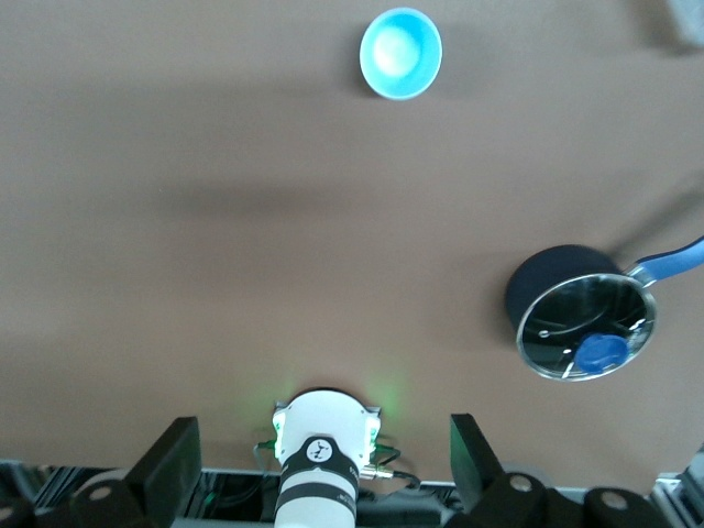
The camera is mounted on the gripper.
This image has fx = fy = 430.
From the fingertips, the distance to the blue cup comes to 15.6 inches.
